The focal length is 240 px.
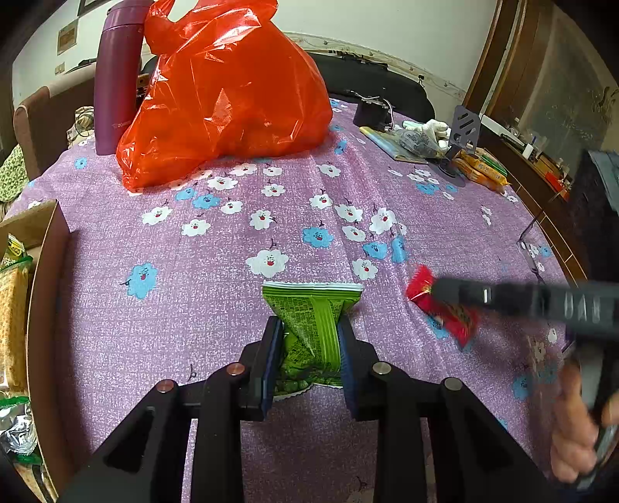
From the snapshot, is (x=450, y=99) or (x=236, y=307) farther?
(x=450, y=99)

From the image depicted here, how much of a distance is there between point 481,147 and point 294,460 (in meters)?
1.52

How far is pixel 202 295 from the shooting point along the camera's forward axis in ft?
0.44

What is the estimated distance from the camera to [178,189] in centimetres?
18.6

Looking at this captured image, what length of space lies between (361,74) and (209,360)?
4.944ft

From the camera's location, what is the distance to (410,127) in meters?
0.39

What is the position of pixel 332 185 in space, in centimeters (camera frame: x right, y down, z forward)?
(2.3, -7.3, 22.4)

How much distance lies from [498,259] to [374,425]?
0.24 meters

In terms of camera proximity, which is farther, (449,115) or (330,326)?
(449,115)

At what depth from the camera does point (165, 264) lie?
0.456ft

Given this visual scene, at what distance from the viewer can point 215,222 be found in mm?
170

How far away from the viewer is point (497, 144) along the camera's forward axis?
83.0 cm

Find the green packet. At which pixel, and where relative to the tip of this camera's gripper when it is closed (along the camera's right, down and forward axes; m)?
(312, 329), offset (0.002, -0.003, -0.024)

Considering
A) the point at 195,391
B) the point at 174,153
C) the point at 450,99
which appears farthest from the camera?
the point at 450,99

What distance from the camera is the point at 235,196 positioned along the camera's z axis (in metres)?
0.19

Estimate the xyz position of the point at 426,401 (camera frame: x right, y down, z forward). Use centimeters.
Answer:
(3.9, 4.6, 6.2)

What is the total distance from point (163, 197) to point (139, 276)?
84mm

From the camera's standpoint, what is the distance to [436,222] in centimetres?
23.2
